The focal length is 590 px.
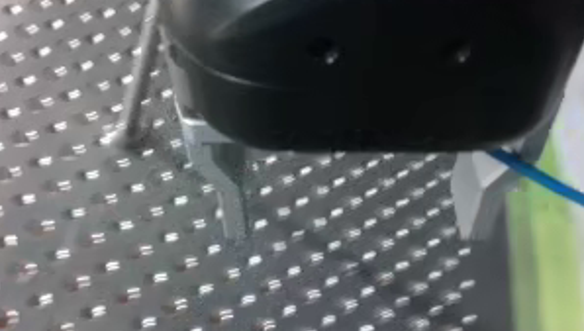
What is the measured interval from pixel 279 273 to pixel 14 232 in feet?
0.371

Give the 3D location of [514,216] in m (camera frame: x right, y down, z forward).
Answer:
(0.136, 0.031, 0.359)

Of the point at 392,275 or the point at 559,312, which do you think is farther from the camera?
the point at 559,312

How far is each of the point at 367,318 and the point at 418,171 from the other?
0.344ft

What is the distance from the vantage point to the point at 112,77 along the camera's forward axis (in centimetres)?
30.4

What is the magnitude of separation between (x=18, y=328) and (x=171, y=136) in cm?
11.3

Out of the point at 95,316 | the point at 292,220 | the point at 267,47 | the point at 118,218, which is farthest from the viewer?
the point at 292,220

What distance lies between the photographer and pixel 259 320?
0.260m

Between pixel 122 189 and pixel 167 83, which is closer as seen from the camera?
pixel 122 189

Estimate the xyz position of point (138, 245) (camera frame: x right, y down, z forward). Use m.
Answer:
(-0.067, 0.035, 0.259)

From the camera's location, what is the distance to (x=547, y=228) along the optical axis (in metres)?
0.364

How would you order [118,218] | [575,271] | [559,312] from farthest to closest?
[575,271] > [559,312] > [118,218]

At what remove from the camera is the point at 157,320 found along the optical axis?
24.4cm

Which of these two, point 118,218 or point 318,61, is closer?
point 318,61

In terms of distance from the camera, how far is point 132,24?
327mm

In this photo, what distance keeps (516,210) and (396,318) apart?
0.125m

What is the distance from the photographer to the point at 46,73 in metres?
0.292

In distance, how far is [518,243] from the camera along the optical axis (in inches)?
13.68

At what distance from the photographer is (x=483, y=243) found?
13.27 inches

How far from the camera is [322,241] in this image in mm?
296

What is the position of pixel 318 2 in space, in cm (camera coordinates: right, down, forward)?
(0.3, -2.1, 7.8)
